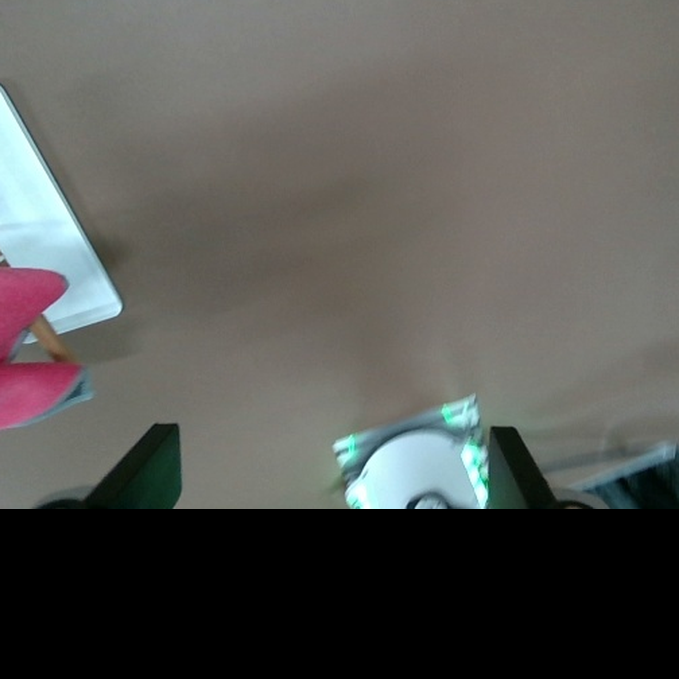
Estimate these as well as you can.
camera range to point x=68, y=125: 18.5 inches
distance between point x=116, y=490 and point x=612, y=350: 28.4 inches
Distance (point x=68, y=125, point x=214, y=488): 18.8 inches
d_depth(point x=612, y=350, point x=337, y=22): 9.2 inches
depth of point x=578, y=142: 21.7 inches
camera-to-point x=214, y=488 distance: 27.2 inches
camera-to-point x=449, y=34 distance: 19.0 inches
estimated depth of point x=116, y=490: 4.7 inches
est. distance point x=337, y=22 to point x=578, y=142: 11.5 inches
